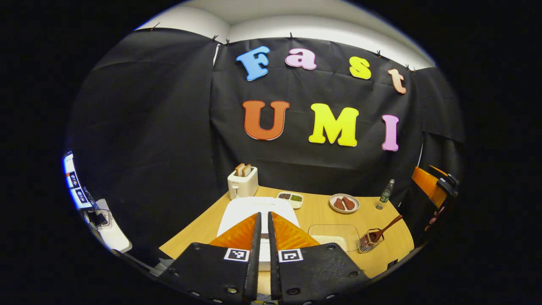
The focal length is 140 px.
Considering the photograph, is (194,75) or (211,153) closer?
(194,75)

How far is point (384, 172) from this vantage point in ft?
2.355

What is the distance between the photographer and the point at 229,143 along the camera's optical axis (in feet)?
2.983

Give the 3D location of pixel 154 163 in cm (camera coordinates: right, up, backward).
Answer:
(-64.5, -5.5, -54.5)

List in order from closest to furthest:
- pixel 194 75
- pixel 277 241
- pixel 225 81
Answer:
1. pixel 277 241
2. pixel 194 75
3. pixel 225 81

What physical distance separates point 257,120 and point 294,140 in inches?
11.17

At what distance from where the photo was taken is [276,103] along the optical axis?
81.5 centimetres

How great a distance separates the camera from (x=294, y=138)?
0.848m

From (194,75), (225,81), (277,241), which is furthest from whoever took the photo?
(225,81)

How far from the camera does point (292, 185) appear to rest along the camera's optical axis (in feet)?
2.991

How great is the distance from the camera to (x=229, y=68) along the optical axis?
2.544 ft

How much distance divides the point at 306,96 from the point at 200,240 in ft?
3.351

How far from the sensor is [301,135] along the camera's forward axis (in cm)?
83.7

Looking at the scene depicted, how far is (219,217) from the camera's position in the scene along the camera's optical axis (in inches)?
20.64

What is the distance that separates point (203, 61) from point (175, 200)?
109.3 centimetres

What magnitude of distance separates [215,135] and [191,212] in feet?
2.234

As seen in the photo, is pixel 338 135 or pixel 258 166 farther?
pixel 258 166

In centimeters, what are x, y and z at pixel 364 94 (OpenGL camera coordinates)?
(64.0, 46.8, -66.9)

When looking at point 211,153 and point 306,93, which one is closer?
point 306,93

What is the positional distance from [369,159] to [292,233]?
934 millimetres

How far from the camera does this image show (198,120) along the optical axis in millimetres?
775

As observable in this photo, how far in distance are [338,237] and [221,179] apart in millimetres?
904

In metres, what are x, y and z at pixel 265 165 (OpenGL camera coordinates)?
(-0.033, -0.086, -0.910)
